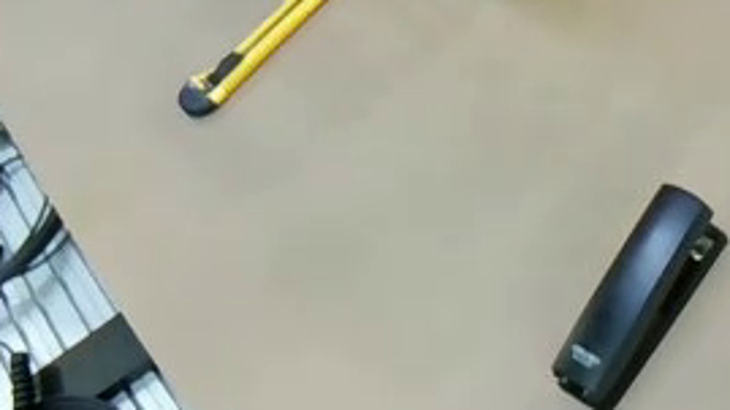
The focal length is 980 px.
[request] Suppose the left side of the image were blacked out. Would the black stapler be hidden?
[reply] no
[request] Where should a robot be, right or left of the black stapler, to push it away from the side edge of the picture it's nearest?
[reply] right
